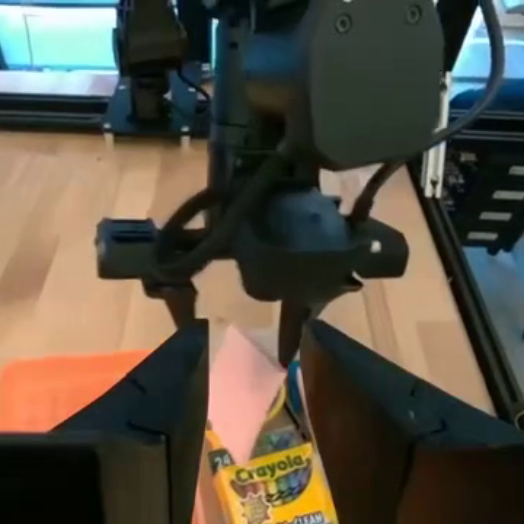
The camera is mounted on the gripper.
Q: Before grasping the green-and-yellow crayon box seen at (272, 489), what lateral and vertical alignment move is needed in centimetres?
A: Right 3.1 cm, then down 19.4 cm
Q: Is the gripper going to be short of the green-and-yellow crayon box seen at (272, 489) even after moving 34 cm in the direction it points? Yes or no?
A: No
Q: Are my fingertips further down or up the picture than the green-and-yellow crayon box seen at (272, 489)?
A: Up
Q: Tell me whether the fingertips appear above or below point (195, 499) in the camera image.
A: Above
